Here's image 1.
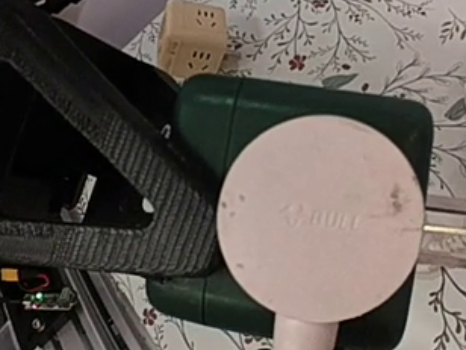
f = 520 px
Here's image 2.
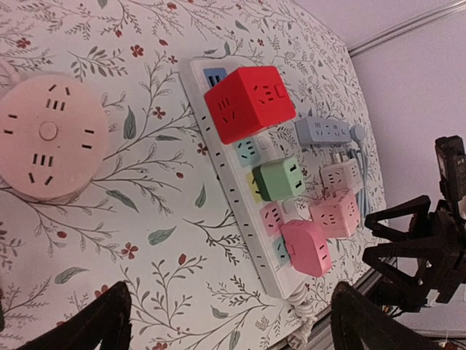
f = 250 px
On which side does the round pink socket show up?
Left.
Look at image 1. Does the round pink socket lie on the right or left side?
Right.
